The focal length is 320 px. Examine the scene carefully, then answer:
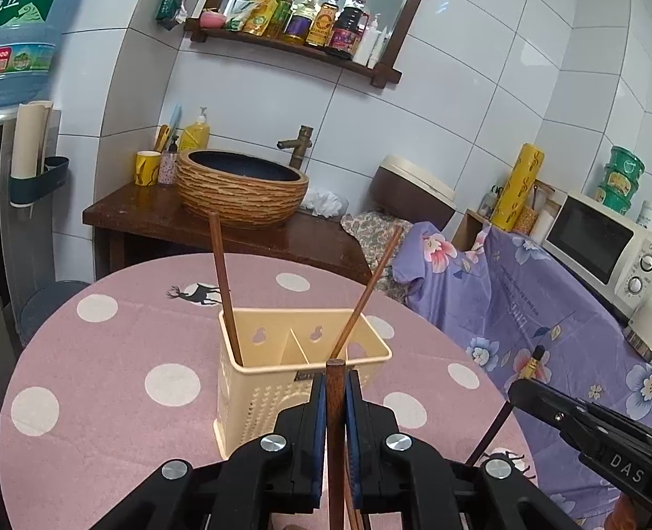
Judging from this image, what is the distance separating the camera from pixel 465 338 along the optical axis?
910 mm

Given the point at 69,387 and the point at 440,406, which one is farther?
the point at 440,406

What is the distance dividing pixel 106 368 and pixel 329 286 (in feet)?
1.542

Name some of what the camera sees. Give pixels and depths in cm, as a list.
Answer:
- woven basin (241, 189): 72.5 cm
- brown chopstick (335, 471): 10.6 cm
- cream perforated utensil holder (262, 398): 23.1 cm
- purple floral cloth (534, 315): 78.5 cm
- microwave (607, 247): 67.3 cm
- pink dotted round table (127, 356): 34.5 cm

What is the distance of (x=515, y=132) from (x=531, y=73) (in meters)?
0.310

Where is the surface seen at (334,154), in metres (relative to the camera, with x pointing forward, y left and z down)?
(1.133, -0.030, -0.407)

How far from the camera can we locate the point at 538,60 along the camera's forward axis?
0.967 metres

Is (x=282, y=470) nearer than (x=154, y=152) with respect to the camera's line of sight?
Yes

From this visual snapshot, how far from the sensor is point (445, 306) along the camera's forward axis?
811 millimetres

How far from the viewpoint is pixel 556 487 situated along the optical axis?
0.468 meters

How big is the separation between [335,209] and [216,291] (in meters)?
0.671

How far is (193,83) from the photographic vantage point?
37.05 inches

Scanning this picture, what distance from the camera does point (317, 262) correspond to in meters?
0.787

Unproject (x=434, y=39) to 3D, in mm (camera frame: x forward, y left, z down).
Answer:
(943, -392, -869)

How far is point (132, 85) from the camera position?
0.688 meters

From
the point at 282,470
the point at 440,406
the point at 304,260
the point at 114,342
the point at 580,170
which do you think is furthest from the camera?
the point at 580,170

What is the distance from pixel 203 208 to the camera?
762 mm

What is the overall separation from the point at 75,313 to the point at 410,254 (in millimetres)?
756
